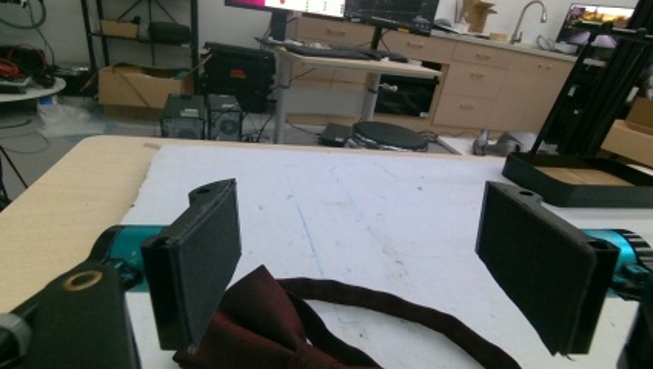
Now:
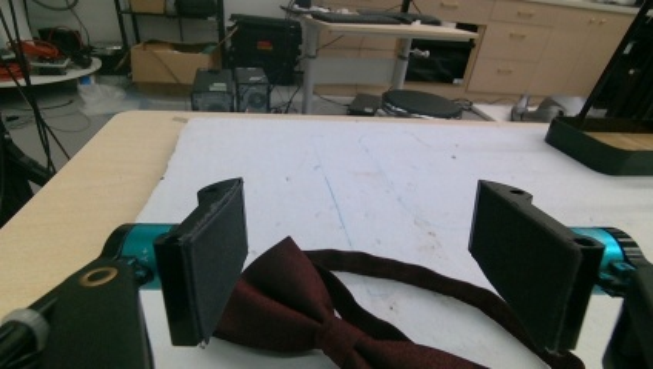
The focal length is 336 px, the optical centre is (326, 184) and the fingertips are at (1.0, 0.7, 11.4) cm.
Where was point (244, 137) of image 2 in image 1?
[217, 165]
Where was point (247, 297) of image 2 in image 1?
[220, 326]
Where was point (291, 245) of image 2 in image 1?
[265, 273]
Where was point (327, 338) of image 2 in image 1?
[299, 366]
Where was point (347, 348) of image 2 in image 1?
out of view
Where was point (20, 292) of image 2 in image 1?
out of view
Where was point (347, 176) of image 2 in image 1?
[319, 205]
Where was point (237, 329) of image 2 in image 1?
[209, 359]
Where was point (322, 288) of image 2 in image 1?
[295, 316]
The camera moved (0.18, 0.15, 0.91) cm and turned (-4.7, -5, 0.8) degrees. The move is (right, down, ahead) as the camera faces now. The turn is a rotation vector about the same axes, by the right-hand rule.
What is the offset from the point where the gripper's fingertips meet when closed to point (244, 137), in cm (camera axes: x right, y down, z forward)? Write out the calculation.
In image 1: (217, 165)
Lens distortion: small
Without the rotation = (217, 165) rotated by (4.7, 5, -0.8) degrees = (247, 139)
Disparity in x = 247 - 244 = 3 px, too small to triangulate
Depth ≈ 34.3 cm
Right of the camera = (x - centre x) · depth / focal length = (244 - 326) · 34.3 / 336 = -8.4 cm
Down from the camera = (y - centre y) · depth / focal length = (137 - 184) · 34.3 / 336 = -4.8 cm
Offset = (right, down, depth) - fingertips = (-8.4, -4.8, 34.3) - (1.0, 0.7, 11.4) = (-9.4, -5.5, 22.9) cm
Between the fingers? no
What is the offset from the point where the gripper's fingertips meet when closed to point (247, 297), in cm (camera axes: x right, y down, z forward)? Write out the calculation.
In image 1: (220, 326)
Lens distortion: small
Without the rotation = (220, 326) rotated by (4.7, 5, -0.8) degrees = (256, 293)
Disparity in x = 256 - 247 = 9 px, too small to triangulate
Depth ≈ 14.3 cm
Right of the camera = (x - centre x) · depth / focal length = (247 - 326) · 14.3 / 336 = -3.4 cm
Down from the camera = (y - centre y) · depth / focal length = (297 - 184) · 14.3 / 336 = 4.8 cm
Offset = (right, down, depth) - fingertips = (-3.4, 4.8, 14.3) - (1.0, 0.7, 11.4) = (-4.4, 4.1, 2.9) cm
Between the fingers? no
